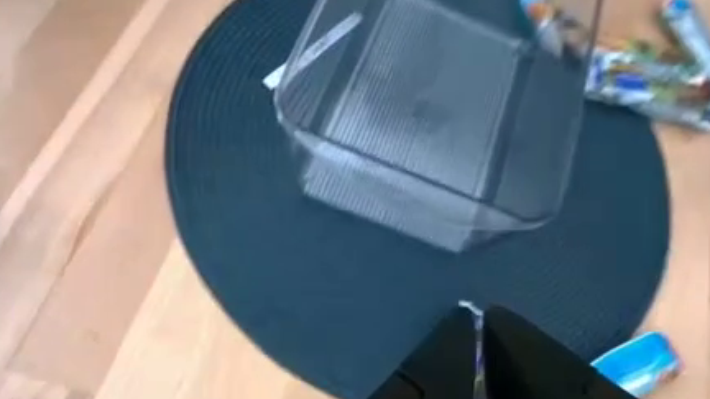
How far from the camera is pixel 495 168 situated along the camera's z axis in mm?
390

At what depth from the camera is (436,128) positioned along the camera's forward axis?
0.396 metres

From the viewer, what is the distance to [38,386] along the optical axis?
0.945ft

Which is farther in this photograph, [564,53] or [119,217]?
[564,53]

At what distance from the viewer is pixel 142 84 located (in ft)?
1.227

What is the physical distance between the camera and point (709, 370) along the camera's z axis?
35.4 cm

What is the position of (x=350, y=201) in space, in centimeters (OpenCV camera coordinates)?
(-0.2, 0.2, 35.9)

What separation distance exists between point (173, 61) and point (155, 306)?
17.1cm

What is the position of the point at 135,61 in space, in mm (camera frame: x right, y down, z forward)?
(-146, -92, 380)

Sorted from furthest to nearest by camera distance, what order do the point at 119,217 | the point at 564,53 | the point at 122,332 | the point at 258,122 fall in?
the point at 564,53 > the point at 258,122 > the point at 119,217 > the point at 122,332

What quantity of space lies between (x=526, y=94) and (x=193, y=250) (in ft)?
0.917

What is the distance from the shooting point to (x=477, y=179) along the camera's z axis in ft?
1.258

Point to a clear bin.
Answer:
(423, 99)

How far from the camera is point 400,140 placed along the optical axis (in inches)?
15.23

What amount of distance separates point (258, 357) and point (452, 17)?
311 mm

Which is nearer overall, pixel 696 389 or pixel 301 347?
pixel 301 347

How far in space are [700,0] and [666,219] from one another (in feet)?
0.903

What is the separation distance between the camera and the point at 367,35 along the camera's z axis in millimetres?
423
